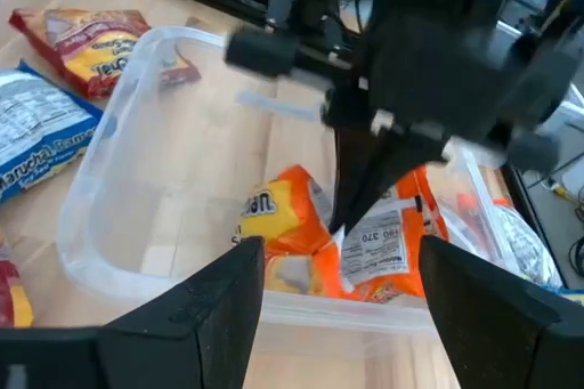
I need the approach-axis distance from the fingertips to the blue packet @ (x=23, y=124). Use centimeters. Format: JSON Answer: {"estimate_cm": 17.7}
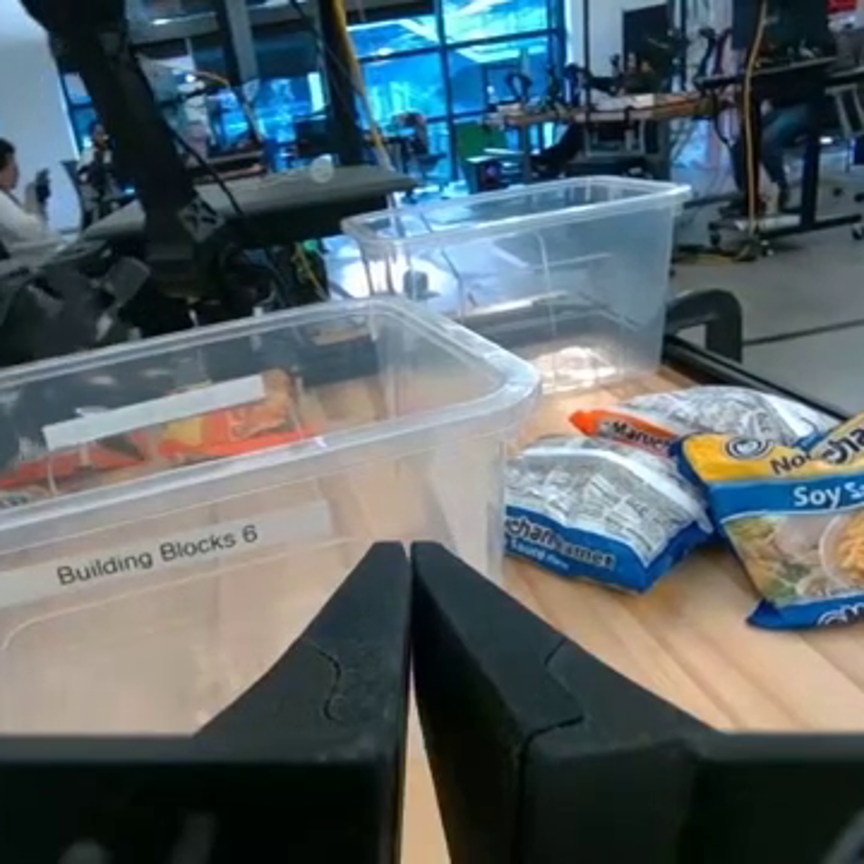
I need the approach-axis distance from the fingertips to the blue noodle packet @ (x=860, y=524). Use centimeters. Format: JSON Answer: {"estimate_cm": 22.9}
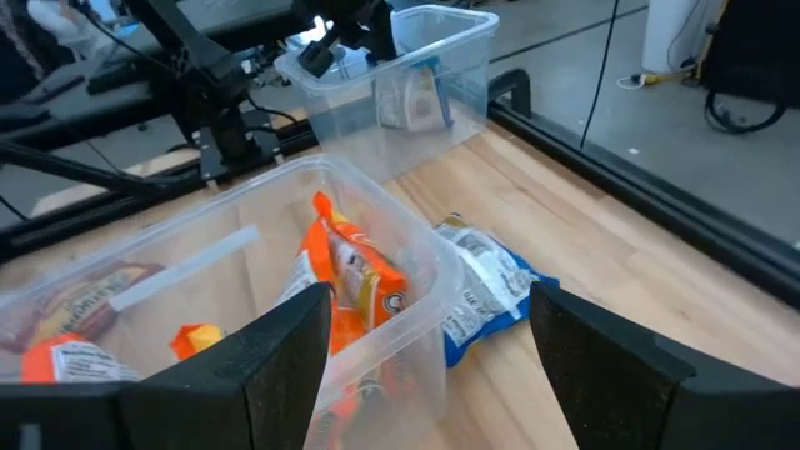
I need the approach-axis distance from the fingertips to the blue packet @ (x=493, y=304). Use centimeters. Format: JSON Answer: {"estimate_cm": 19.5}
